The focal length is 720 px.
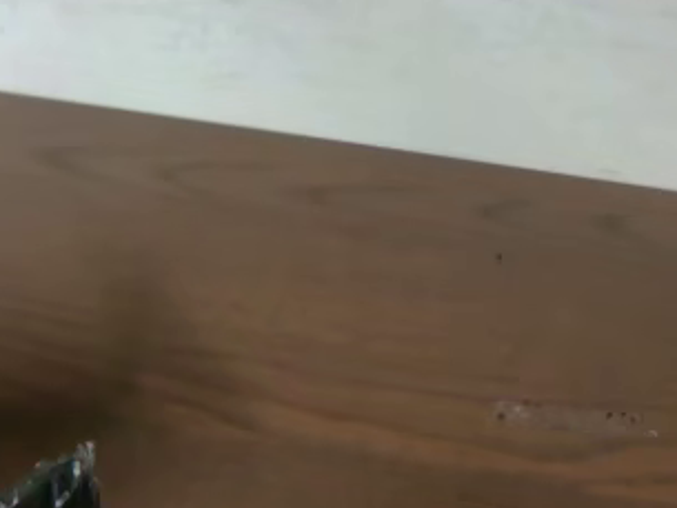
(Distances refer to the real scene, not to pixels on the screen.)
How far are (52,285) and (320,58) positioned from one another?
28.2 centimetres

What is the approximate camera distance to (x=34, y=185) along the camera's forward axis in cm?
52.0

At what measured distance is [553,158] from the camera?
1.950 feet

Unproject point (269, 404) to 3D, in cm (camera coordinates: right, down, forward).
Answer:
(-3.1, 7.1, 34.8)

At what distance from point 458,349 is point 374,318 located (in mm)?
52

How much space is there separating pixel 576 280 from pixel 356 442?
0.205 meters

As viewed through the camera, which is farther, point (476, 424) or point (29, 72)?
point (29, 72)

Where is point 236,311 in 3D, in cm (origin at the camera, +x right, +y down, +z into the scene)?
(-5.4, 3.2, 40.9)

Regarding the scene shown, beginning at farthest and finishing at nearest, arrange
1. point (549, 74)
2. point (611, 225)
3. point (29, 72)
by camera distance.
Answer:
point (29, 72) > point (549, 74) > point (611, 225)

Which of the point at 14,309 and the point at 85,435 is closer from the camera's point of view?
the point at 85,435

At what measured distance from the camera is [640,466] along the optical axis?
12.54 inches

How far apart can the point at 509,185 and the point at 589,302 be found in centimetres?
16.3

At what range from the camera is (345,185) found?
0.551 metres

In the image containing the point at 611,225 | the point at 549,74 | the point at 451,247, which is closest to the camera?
the point at 451,247

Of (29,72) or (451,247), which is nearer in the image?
(451,247)

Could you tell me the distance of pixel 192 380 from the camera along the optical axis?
36.0 centimetres

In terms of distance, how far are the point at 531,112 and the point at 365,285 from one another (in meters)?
0.243

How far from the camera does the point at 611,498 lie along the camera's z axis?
11.92 inches

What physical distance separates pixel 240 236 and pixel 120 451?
18.7 cm

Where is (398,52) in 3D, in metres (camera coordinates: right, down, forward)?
(0.050, -0.162, 0.576)

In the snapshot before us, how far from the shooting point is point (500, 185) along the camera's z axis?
0.569 metres

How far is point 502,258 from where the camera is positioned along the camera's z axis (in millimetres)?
474

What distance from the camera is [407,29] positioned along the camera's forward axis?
1.861 ft
